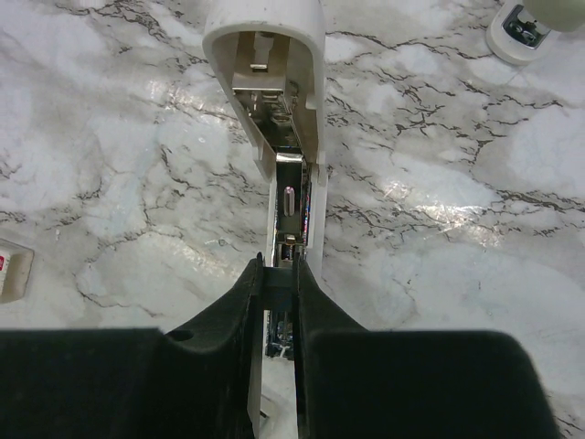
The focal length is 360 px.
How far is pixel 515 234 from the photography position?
18.3cm

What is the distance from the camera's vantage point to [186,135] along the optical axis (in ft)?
0.65

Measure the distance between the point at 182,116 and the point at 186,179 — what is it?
35 millimetres

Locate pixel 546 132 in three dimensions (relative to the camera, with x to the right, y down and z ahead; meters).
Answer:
(0.126, -0.045, 0.178)

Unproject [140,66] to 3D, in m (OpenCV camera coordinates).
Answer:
(-0.086, -0.086, 0.198)

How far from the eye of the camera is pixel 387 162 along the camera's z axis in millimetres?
187

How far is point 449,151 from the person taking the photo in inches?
7.22

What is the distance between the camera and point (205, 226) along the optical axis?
0.20 m

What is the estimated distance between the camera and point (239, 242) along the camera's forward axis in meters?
0.20

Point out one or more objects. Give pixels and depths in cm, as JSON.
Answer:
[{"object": "white stapler", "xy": [274, 101], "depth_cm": 9.6}]

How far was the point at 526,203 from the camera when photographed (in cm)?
18.1

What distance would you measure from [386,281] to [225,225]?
0.09m

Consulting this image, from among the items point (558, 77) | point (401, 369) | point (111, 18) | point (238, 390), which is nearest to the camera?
point (401, 369)

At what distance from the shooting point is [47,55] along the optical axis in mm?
203

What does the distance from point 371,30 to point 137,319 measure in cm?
20.5

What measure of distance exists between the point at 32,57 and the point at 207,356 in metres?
0.24

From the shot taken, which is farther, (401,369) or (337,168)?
(337,168)

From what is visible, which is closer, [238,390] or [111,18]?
[238,390]
